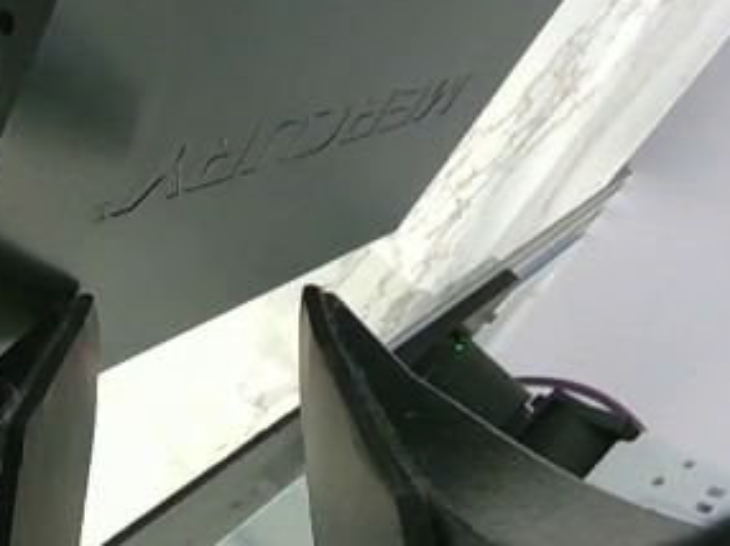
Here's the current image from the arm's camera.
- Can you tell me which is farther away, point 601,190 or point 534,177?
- Point 601,190
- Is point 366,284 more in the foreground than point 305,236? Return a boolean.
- False
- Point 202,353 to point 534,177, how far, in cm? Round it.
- Approx. 27 cm
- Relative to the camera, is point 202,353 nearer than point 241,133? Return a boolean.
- False
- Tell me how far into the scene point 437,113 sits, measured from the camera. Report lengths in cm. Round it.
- Approx. 21 cm
